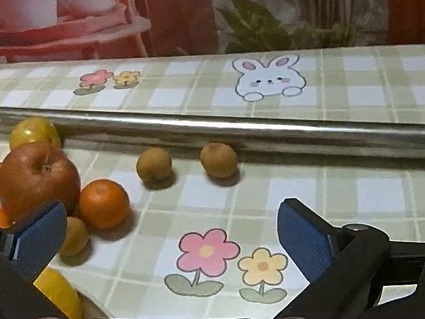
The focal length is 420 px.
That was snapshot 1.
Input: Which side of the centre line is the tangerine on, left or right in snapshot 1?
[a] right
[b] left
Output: b
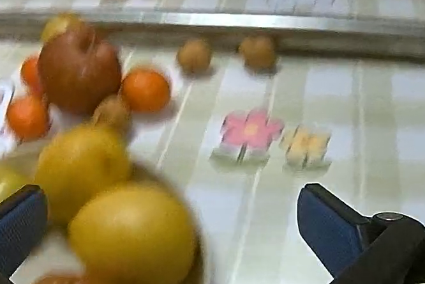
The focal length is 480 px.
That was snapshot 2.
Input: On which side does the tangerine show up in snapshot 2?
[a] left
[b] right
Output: a
